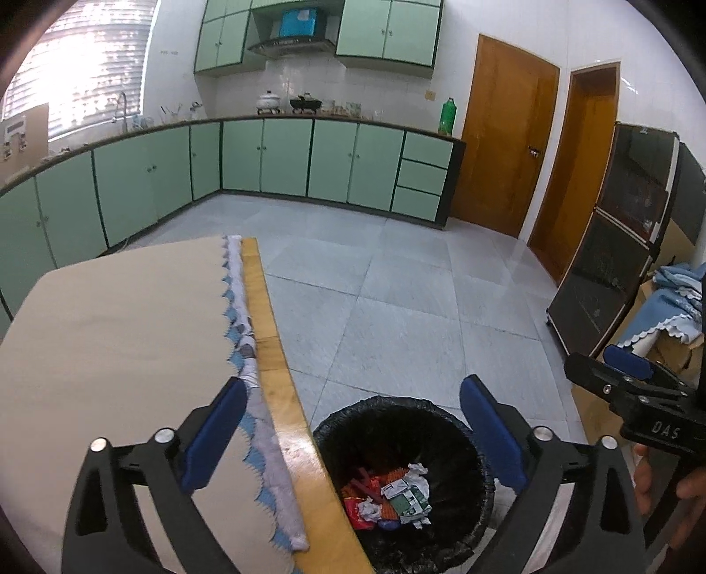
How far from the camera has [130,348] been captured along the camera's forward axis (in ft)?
0.76

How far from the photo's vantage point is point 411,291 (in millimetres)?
1307

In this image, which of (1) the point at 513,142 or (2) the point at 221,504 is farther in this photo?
(1) the point at 513,142

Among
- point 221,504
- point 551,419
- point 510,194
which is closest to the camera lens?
point 221,504

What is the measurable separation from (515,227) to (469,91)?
4.712ft

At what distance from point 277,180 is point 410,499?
2.35 m

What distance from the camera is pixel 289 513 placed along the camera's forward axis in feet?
0.48

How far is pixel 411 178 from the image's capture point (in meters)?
1.88

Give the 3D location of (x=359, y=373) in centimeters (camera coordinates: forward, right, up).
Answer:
(88.3, 2.0, -24.5)

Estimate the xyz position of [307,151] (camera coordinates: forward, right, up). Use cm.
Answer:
(192.1, -37.6, 120.1)

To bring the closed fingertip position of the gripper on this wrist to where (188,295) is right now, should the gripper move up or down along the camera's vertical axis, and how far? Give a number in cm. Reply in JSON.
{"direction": "up", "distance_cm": 4.1}

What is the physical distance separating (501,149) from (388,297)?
1.98m

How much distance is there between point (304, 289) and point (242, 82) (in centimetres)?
258.9

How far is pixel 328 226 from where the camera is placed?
5.945ft

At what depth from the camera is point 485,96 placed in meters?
1.70

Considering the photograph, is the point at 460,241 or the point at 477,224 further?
the point at 477,224

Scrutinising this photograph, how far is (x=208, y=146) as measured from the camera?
1.84 metres

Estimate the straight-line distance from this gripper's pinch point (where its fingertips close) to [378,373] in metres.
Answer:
0.80

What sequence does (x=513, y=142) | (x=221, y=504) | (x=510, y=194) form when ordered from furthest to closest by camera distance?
(x=510, y=194)
(x=513, y=142)
(x=221, y=504)

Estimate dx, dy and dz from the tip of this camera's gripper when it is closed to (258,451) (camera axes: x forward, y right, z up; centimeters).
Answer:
(5.4, -7.7, -8.8)

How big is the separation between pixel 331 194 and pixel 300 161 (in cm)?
38.6

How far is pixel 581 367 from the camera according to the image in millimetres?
117

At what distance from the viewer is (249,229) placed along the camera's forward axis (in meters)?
1.66

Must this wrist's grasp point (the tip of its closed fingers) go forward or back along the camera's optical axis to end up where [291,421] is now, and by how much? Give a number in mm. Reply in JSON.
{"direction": "forward", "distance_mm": 94}

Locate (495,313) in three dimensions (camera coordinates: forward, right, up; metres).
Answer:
(1.258, 0.731, -0.069)

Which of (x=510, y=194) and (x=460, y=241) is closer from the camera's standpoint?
(x=460, y=241)

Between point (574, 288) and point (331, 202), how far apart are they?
6.132ft
